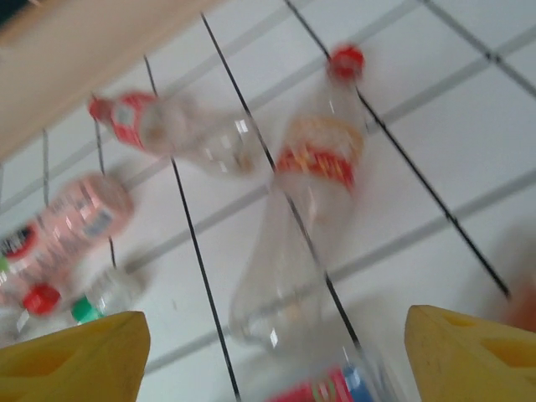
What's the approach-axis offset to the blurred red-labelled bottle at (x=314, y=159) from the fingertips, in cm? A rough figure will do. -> I'd say 15 cm.
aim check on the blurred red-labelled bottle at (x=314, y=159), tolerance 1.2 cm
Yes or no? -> no
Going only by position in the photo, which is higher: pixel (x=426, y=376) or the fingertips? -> In the photo, the fingertips appear higher than pixel (x=426, y=376).
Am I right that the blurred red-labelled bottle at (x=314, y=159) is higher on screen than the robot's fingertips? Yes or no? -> Yes.
